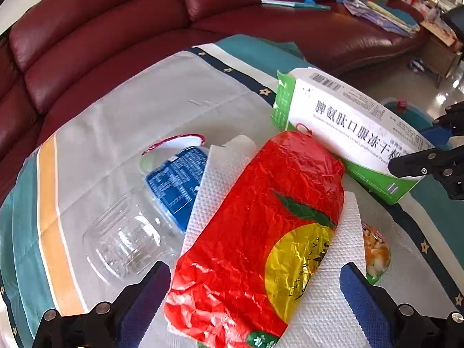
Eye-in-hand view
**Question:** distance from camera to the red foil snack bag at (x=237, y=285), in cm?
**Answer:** About 12cm from the camera.

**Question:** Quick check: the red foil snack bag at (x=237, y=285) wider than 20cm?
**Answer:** No

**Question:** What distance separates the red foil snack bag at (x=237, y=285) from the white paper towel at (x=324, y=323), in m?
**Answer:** That's roughly 0.06m.

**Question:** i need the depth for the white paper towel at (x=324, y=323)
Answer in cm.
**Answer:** Somewhere near 12cm.

